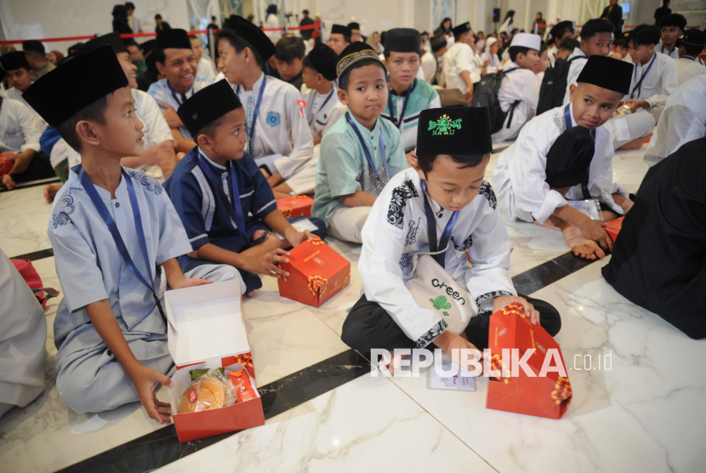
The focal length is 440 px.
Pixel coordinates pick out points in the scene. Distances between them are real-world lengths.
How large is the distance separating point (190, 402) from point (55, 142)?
2.88m

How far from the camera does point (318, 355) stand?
1581mm

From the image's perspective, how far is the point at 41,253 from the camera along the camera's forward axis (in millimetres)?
2533

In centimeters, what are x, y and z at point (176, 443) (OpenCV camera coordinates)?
(-51, 59, 125)

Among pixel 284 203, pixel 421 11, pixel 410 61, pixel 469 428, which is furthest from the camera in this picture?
pixel 421 11

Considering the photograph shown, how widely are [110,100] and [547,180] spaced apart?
2168 mm

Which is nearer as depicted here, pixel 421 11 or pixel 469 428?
pixel 469 428

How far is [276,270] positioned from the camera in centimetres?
188

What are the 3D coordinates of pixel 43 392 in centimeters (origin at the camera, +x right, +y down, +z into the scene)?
(-105, 53, 148)

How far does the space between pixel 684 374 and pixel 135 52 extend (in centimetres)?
701

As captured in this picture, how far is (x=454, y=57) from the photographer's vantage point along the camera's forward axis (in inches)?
277

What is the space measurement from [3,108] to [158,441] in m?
4.16

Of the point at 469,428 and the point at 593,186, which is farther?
the point at 593,186

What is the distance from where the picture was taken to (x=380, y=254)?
1.43m

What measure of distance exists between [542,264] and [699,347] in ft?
2.37

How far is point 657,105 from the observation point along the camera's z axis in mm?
4031

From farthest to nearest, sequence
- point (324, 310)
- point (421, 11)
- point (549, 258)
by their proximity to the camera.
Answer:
point (421, 11)
point (549, 258)
point (324, 310)

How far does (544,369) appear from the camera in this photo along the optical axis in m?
1.20

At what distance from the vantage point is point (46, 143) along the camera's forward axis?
3277 mm

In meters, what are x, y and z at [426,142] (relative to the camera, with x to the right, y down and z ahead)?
(0.23, -0.30, 1.38)

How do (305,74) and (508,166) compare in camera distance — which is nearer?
(508,166)

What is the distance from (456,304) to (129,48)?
21.6ft

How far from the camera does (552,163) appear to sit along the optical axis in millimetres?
2383
